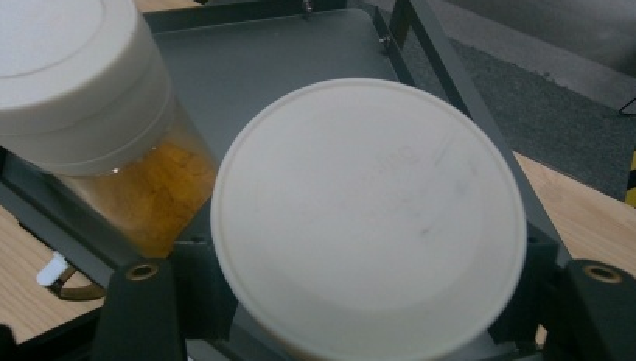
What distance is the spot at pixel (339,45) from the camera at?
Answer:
It's 27.1 cm away.
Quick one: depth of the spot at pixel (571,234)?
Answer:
33.7 cm, roughly.
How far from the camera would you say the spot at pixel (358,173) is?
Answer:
The spot at pixel (358,173) sits about 7.4 cm away.
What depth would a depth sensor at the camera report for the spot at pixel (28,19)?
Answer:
Approximately 8.9 cm.
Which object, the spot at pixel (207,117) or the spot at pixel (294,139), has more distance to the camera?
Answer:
The spot at pixel (207,117) lies farther out.
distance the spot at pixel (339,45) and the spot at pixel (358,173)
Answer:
Roughly 22.4 cm in a straight line.
